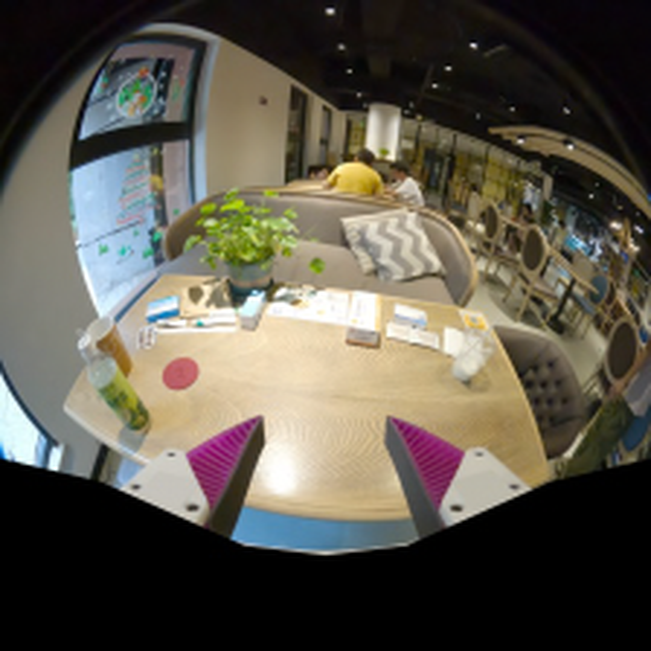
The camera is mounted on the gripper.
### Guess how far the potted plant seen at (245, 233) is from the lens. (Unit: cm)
About 57.5 centimeters

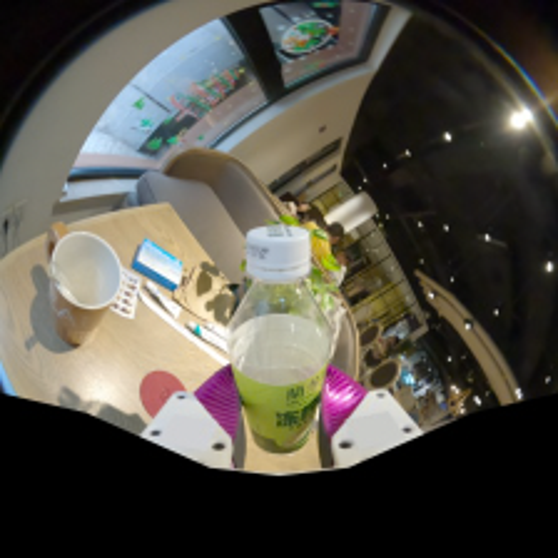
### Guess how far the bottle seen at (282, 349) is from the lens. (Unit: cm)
About 8.8 centimeters

